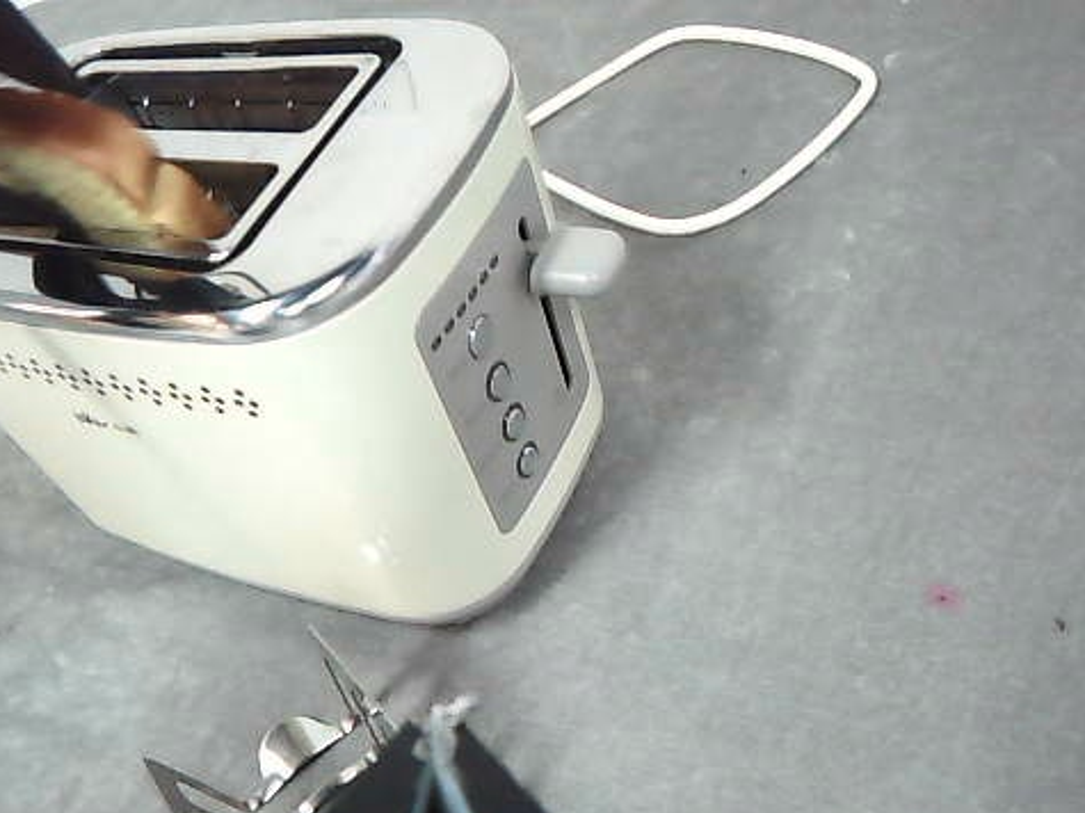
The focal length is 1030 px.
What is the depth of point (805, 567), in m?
0.39
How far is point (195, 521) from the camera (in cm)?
41.8
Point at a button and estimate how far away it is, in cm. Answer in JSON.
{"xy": [499, 382], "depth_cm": 35.1}
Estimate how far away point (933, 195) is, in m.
0.48
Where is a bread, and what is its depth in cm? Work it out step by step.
Location: (51, 147)
Edges: (64, 210), (113, 112)
Span in pixels = √((113 − 64)² + (210 − 112)²) = 110 px
True span ≈ 3.3 cm
Depth = focal length × true span ÷ span in pixels = 1030 × 3.3 ÷ 110 = 30.9 cm
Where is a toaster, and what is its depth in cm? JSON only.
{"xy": [341, 400], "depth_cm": 30.9}
